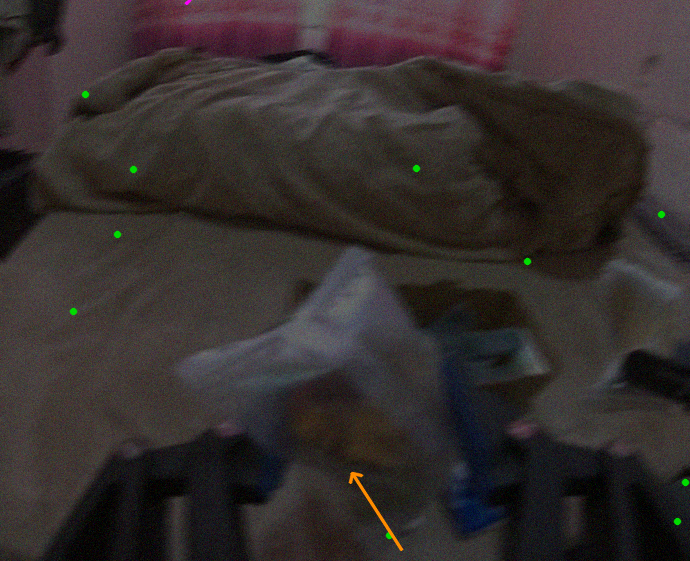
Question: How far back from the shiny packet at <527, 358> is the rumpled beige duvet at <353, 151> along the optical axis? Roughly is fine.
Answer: around 17 cm

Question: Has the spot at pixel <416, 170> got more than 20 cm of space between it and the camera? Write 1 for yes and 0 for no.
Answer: 1

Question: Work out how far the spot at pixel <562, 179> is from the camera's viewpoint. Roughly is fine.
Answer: around 48 cm

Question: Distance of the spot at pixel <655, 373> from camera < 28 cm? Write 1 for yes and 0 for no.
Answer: 1

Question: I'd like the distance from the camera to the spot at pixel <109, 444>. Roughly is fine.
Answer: around 23 cm

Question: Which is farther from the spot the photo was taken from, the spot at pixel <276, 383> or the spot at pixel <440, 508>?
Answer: the spot at pixel <440, 508>

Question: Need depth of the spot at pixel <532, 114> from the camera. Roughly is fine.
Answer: around 43 cm

